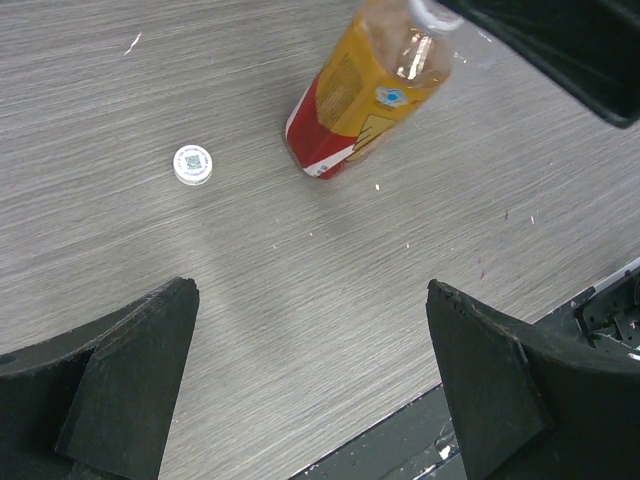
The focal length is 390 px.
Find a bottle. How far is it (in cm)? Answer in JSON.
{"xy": [390, 62], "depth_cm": 21.0}
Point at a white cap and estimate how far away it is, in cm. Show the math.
Pixel: (192, 160)
Edges: (193, 145), (193, 184)
Size in pixels = 184 - 145 = 39 px
True size: about 3.1 cm
Distance from the camera = focal length * true size / size in pixels = 390 * 3.1 / 39 = 31.0 cm
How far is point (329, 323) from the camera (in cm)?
33.4
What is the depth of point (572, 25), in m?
0.120
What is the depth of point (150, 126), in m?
0.312
